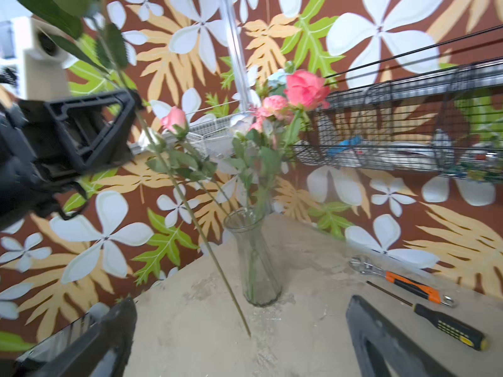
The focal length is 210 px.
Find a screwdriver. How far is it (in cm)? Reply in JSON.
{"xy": [460, 330], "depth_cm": 35.0}
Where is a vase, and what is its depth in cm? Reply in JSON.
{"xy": [261, 286], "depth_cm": 50.8}
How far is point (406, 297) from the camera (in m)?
0.446
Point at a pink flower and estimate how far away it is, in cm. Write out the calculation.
Pixel: (307, 93)
Opposite edges: (287, 87), (328, 94)
Apparent span = √((328 − 287)² + (94 − 87)²) = 42 px
True span ≈ 6.6 cm
Distance from the camera = focal length × true span ÷ apparent span = 210 × 6.6 ÷ 42 = 33.0 cm
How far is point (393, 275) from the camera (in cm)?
48.3
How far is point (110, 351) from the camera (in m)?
0.079
